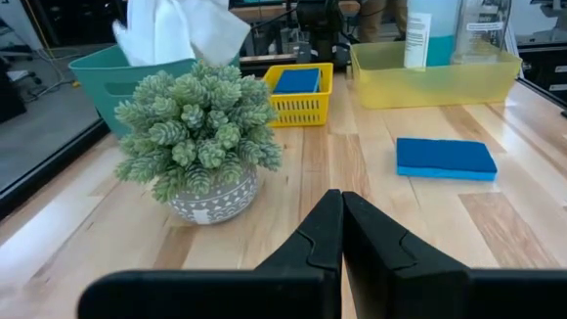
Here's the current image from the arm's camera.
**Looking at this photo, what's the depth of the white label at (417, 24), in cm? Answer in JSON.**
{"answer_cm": 54}

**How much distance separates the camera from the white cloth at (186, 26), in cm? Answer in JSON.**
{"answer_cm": 44}

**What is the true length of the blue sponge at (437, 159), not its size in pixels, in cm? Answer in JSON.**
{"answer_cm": 10}

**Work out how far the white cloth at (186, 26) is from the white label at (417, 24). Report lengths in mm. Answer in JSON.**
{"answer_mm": 376}

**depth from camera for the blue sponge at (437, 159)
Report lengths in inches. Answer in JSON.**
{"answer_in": 14}

